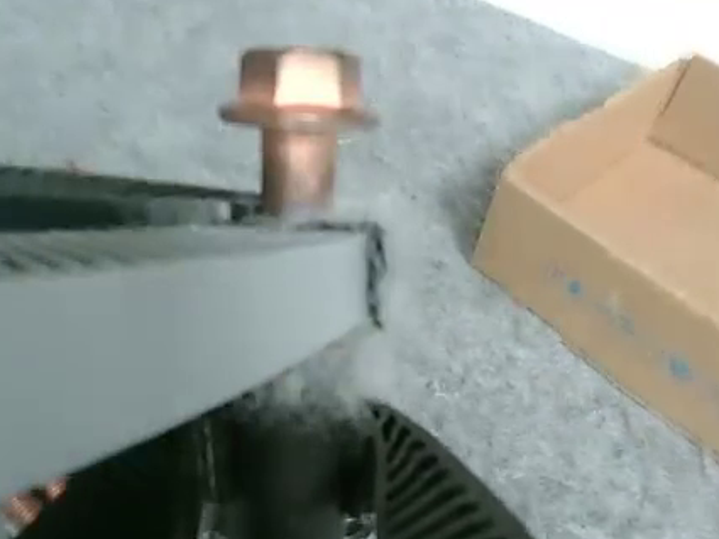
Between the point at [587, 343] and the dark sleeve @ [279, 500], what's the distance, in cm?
20.4cm
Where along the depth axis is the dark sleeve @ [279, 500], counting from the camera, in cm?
11.4cm
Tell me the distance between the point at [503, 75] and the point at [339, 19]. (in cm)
10.2cm
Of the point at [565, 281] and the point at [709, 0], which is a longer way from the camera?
the point at [709, 0]
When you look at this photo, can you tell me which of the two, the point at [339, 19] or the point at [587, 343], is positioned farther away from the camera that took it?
the point at [339, 19]
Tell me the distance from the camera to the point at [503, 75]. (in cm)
43.2cm
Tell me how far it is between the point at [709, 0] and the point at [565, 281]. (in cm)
23.8cm
